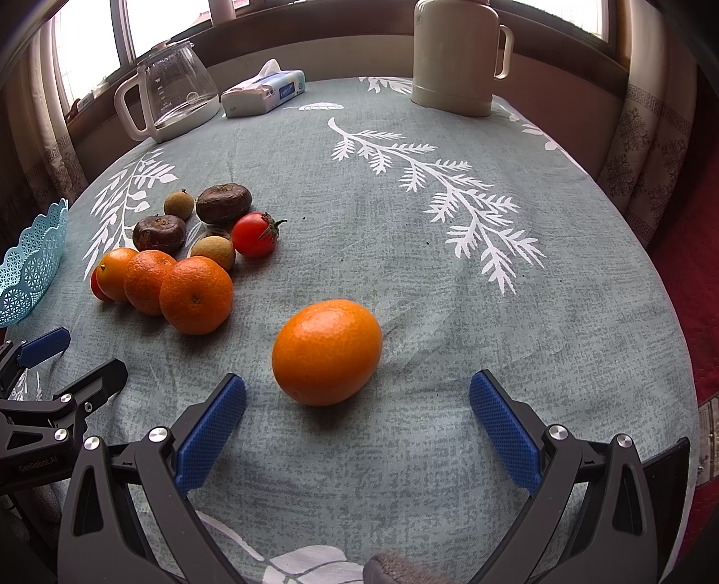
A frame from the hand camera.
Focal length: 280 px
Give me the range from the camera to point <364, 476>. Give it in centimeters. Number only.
8.8
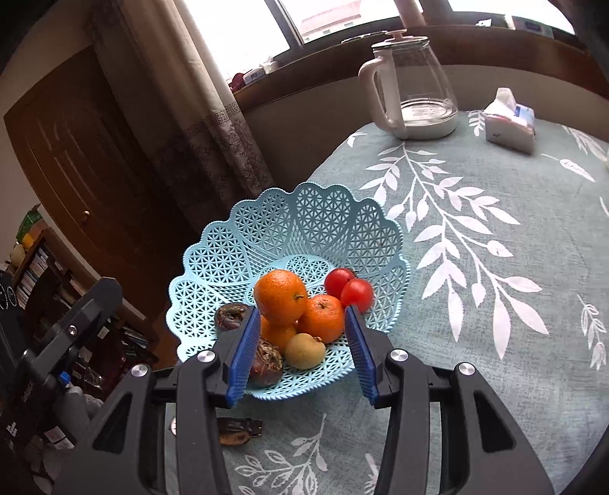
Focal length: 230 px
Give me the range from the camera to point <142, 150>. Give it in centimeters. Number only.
116.2
